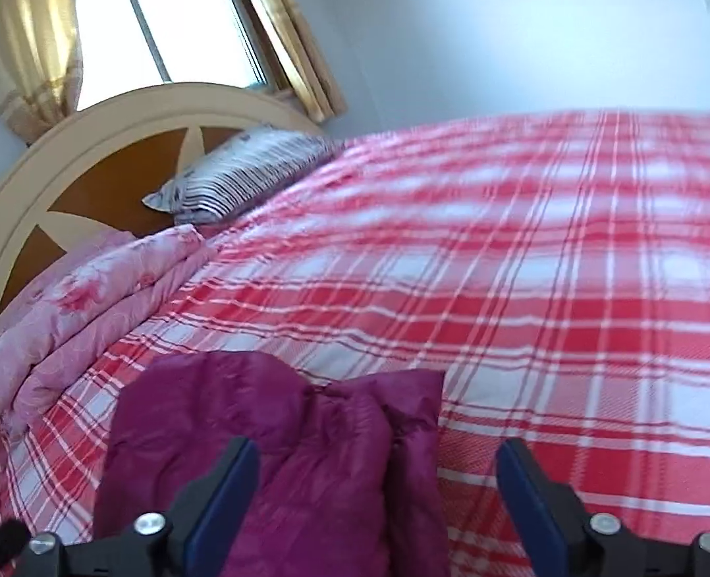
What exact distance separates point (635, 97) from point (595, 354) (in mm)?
1922

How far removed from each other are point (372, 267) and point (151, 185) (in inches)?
40.79

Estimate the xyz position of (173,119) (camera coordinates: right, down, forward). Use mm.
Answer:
(-648, -625, 1265)

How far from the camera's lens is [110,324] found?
0.677 metres

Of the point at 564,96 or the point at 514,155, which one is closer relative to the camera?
the point at 514,155

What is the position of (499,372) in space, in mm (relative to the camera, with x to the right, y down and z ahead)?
(119, 67, 312)

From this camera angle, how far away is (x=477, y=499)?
0.223 m

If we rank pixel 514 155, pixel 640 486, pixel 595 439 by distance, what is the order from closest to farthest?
pixel 640 486 < pixel 595 439 < pixel 514 155

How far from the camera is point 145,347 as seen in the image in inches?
23.96

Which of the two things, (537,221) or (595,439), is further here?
(537,221)

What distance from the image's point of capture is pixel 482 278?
0.443 m

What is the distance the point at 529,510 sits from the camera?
0.250ft

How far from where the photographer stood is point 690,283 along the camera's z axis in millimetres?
292

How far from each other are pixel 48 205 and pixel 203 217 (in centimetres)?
50.4

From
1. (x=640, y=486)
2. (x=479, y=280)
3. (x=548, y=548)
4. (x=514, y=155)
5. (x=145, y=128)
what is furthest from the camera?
(x=145, y=128)

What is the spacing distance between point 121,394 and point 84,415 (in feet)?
1.090

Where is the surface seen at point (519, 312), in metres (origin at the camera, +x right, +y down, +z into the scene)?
(0.158, 0.020, 0.366)

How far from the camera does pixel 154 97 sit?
3.915ft

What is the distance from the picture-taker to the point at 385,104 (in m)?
2.079

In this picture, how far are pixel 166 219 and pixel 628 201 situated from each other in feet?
4.335

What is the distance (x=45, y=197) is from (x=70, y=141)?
0.189 meters

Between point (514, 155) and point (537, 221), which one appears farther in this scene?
point (514, 155)

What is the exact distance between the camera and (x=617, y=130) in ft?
2.580
